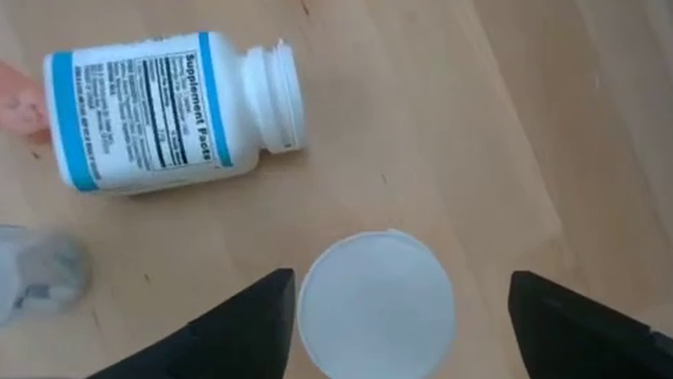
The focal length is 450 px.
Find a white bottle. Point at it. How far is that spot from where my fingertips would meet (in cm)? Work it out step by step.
Where the fingertips would meet: pixel (404, 290), depth ≈ 10.9 cm
White bottle: pixel (172, 107), depth ≈ 14.9 cm
Ahead = object depth − fingertip depth = 14.9 − 10.9 = 4.0 cm
Right of the fingertips ≈ -7.3 cm
Down from the fingertips ≈ -5.4 cm
Distance = √(ahead² + right² + down²) = √(4.0² + (-7.3)² + (-5.4)²) = 9.9 cm
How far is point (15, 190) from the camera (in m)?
0.177
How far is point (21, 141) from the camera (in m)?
0.179
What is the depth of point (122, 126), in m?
0.146
